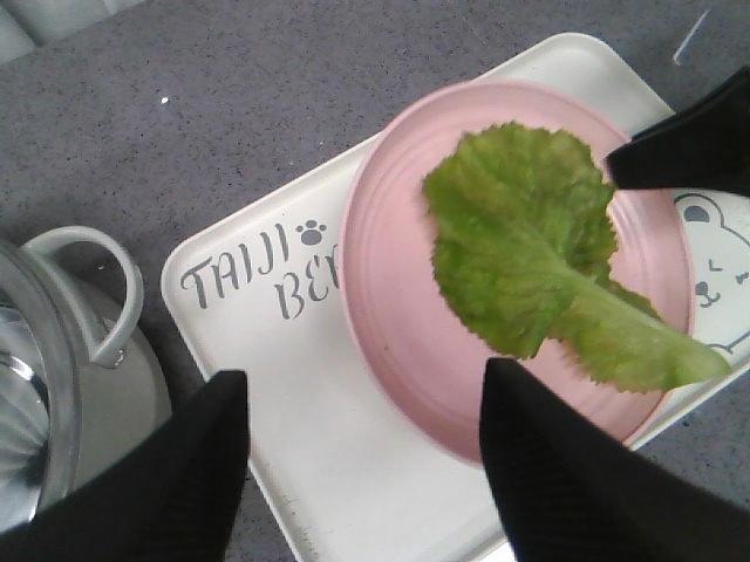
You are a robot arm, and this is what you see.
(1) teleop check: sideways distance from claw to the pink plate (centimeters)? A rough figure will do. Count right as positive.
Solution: +3
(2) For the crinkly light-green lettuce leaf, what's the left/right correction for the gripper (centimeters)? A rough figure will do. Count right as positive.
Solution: +8
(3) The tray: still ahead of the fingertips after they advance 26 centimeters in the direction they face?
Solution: no
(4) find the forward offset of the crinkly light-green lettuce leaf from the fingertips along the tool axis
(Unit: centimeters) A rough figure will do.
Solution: 18
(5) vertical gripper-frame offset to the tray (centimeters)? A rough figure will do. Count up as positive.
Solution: -18
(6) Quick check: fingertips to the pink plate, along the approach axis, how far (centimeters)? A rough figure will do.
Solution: 16
